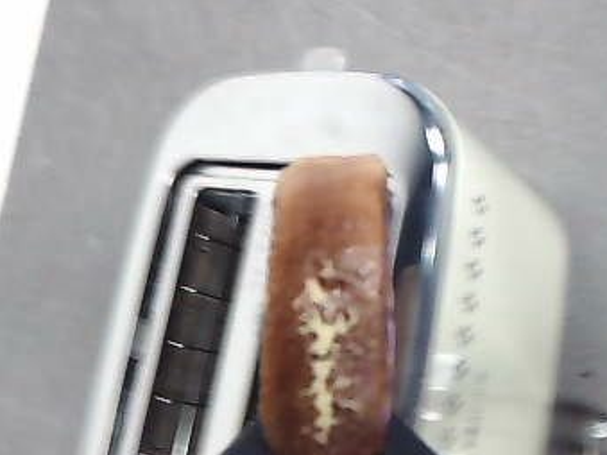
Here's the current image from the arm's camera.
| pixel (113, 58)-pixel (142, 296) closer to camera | pixel (142, 296) |
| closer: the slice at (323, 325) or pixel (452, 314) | slice at (323, 325) |
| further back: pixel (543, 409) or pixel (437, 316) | pixel (543, 409) |
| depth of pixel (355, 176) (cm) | 10.8 |
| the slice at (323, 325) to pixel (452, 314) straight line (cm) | 21.3 |
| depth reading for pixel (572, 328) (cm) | 43.4 |
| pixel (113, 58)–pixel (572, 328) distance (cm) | 45.2 |
